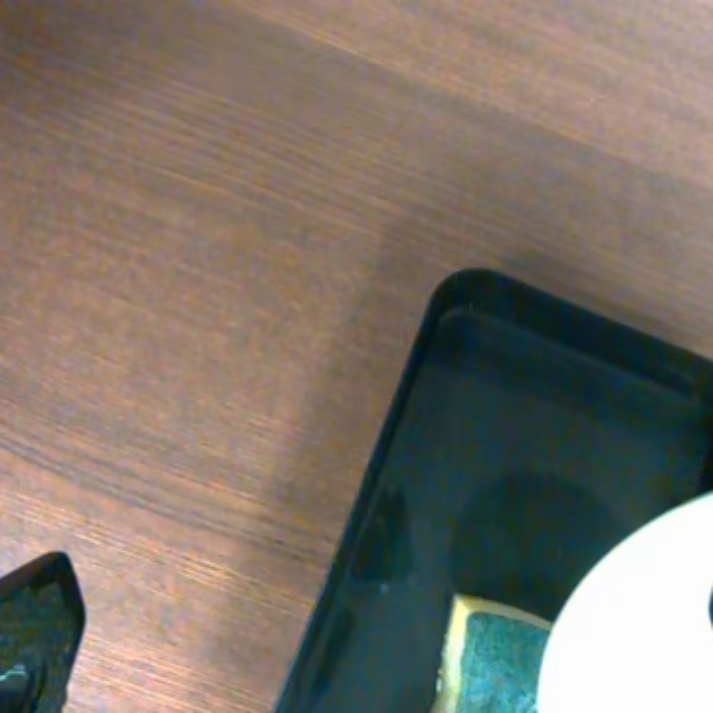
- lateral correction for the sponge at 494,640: right
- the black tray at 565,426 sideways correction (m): right: 0.085
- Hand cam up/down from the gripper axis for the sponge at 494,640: down
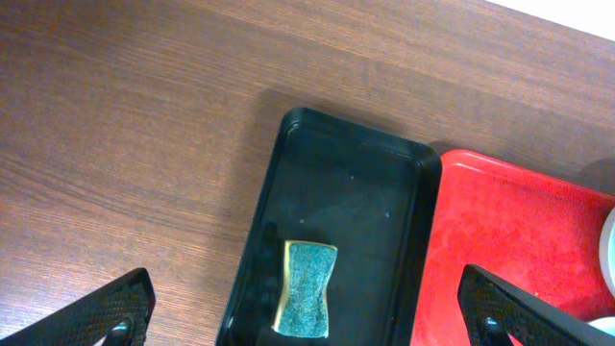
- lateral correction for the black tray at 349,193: right
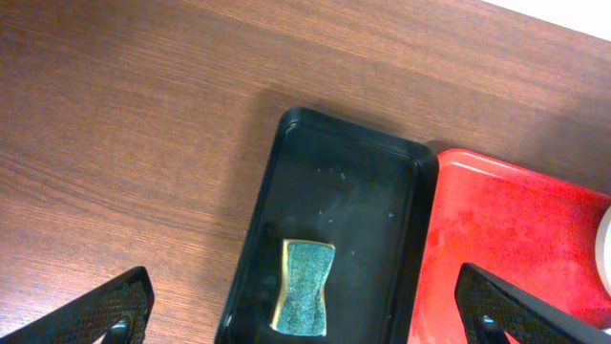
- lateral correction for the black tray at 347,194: right
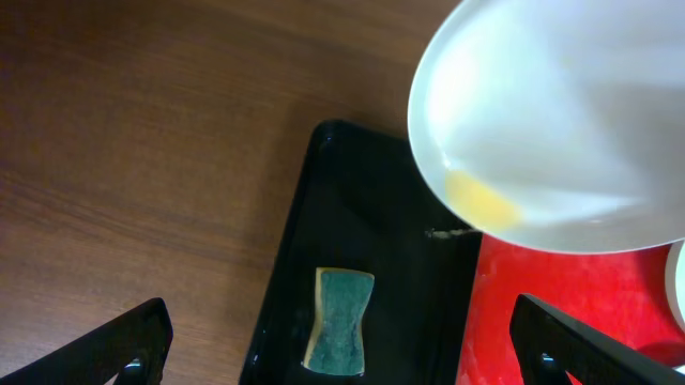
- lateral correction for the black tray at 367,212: right
